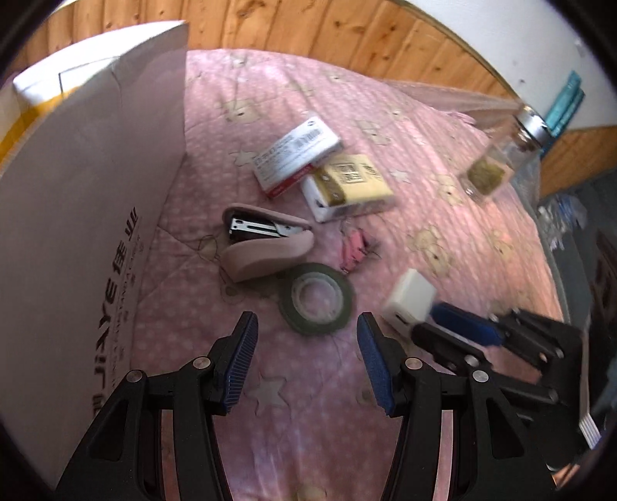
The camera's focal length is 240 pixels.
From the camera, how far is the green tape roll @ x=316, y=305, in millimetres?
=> 153
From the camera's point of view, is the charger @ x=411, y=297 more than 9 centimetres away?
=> yes
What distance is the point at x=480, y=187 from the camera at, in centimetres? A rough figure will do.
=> 29
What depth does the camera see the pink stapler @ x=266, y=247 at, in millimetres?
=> 138
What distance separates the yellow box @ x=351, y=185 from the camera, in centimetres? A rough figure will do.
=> 18
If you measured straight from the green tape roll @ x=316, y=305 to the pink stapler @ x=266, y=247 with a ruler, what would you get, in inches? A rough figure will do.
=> 2
